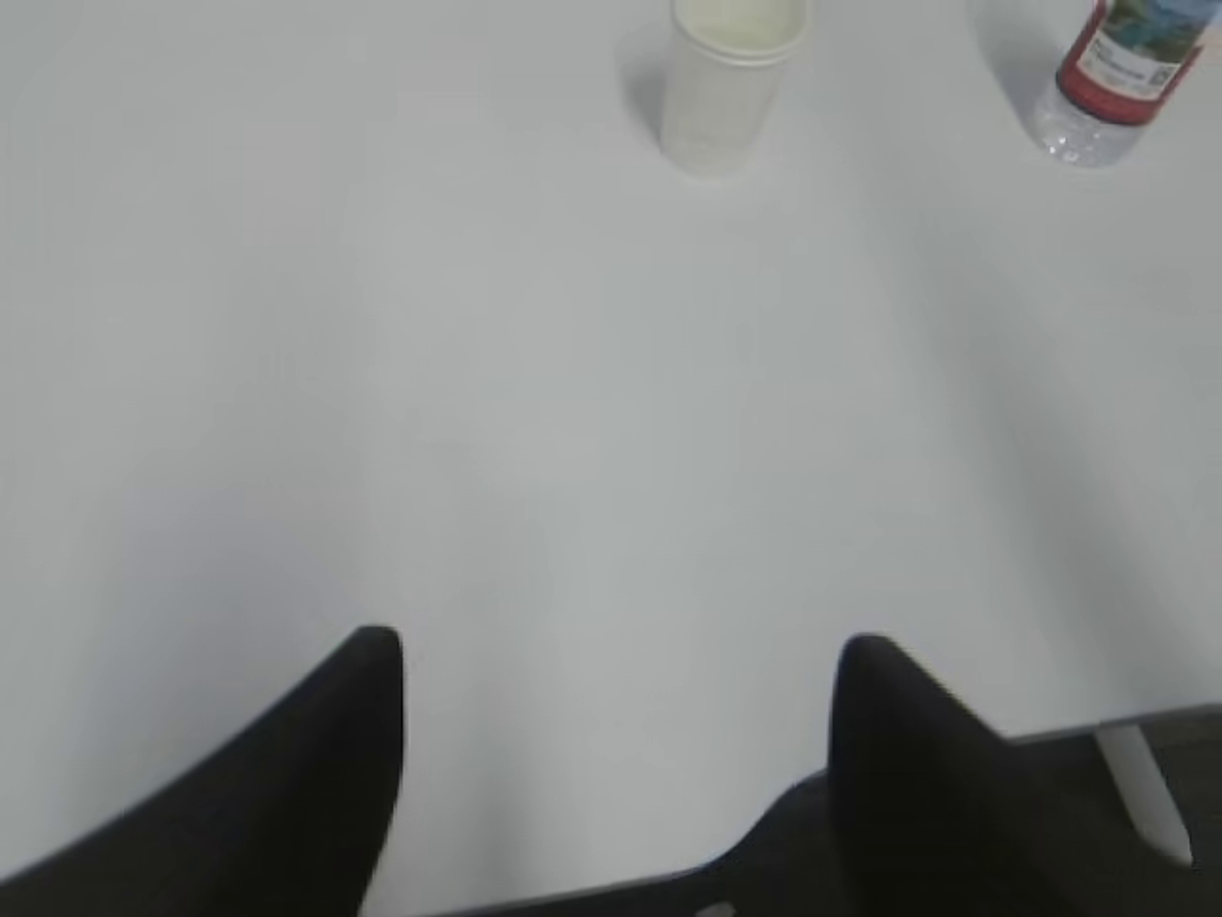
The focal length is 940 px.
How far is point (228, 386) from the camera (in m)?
0.420
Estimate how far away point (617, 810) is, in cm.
33.7
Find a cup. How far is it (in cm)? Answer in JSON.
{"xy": [726, 81], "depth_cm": 46.2}
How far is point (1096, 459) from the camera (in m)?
0.451
